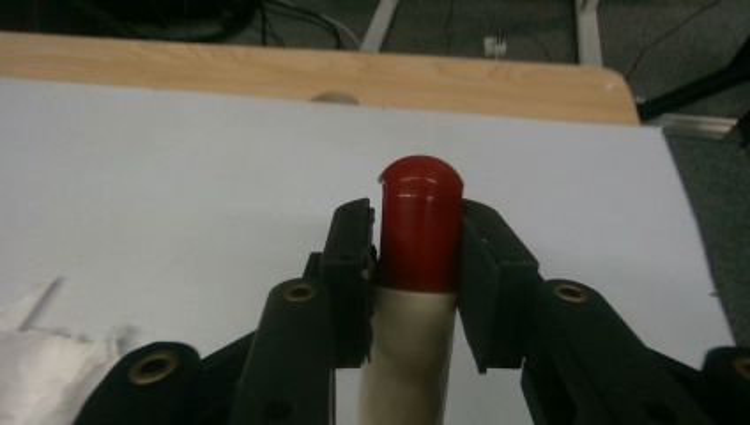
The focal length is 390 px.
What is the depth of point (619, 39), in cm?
134.2
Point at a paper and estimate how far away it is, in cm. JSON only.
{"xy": [45, 363], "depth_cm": 20.1}
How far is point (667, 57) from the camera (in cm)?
128.9
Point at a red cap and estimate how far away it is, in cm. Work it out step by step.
Position in the image: (421, 220)
Opposite edges: (420, 290), (422, 156)
Apparent span = √((422 − 420)² + (290 − 156)²) = 134 px
Physical span ≈ 3.0 cm
Distance from the camera = focal length × physical span / apparent span = 390 × 3.0 / 134 = 8.7 cm
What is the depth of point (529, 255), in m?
0.074
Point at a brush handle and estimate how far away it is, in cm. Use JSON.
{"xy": [416, 310], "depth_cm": 8.5}
